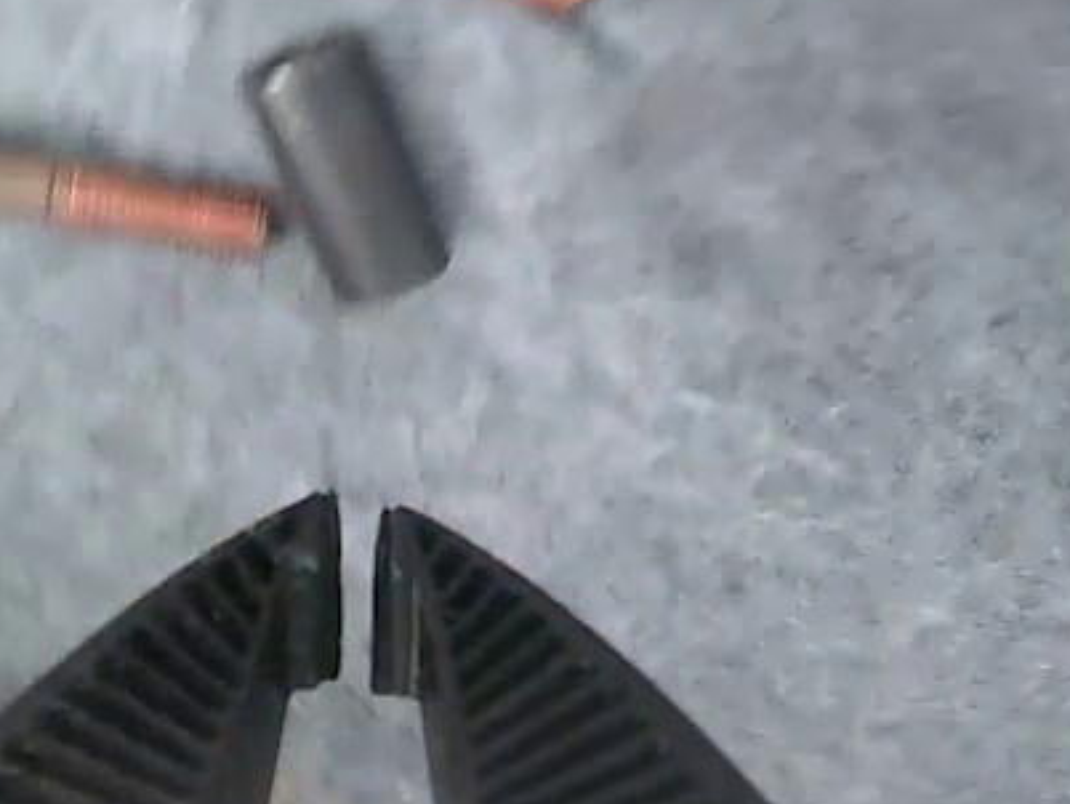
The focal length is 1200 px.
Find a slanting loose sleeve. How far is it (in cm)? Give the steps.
Location: (350, 198)
Endpoints: (296, 42), (404, 295)
Size in the image = √((404 − 296)² + (295 − 42)²) = 275 px
True size ≈ 3.7 cm
Depth = focal length × true size ÷ size in the image = 1200 × 3.7 ÷ 275 = 16.1 cm
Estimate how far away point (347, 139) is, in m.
0.16
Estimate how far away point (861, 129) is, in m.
0.17
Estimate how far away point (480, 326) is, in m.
0.19
